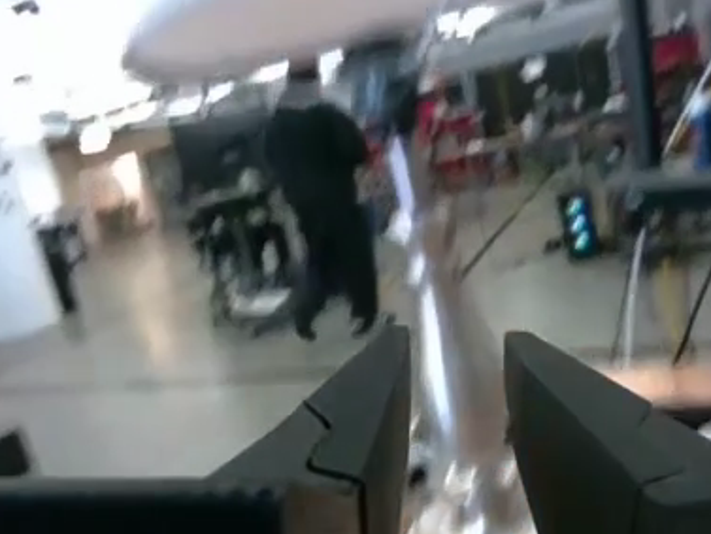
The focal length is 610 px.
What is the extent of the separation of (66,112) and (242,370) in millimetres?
3018

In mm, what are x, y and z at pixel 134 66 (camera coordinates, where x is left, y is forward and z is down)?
(102, 289, -93)

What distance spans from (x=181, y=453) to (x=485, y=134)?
3.874 metres

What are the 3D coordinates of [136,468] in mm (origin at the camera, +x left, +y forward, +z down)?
(910, 2651, 844)

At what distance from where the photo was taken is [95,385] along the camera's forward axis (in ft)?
12.492

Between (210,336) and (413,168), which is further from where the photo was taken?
(210,336)

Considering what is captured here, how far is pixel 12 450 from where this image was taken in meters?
2.862

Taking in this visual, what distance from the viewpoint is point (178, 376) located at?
11.837 feet

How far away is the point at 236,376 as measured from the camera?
11.213 feet

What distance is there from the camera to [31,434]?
10.793 ft

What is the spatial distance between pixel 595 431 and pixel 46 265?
19.437 ft

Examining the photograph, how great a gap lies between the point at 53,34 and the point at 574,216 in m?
4.078

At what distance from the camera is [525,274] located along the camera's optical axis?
3.913 meters

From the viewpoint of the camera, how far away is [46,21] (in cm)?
468.0

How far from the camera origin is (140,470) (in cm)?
262.1

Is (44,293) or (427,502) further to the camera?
(44,293)

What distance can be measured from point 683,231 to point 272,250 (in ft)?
11.481

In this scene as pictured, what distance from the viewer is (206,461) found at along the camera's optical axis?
8.370 feet

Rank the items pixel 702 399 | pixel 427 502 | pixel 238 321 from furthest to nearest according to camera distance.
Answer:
pixel 238 321 → pixel 702 399 → pixel 427 502

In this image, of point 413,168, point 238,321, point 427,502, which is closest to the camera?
point 413,168

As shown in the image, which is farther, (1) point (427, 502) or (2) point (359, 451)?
(1) point (427, 502)

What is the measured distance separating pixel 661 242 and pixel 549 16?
15.062 ft

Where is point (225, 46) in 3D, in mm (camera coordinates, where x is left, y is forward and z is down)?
(61, 288, -104)
